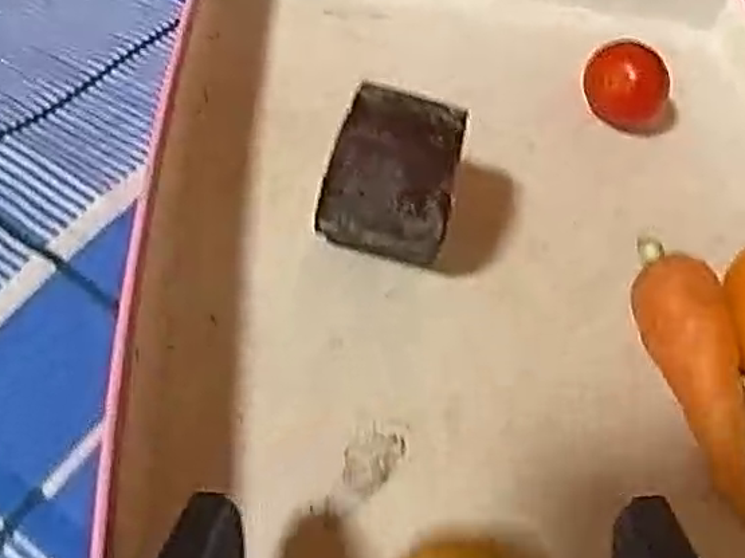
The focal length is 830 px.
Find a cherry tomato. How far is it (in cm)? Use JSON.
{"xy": [628, 81], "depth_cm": 22.4}
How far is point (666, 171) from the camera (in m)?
0.230
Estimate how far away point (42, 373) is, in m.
0.153
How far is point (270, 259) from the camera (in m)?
0.182
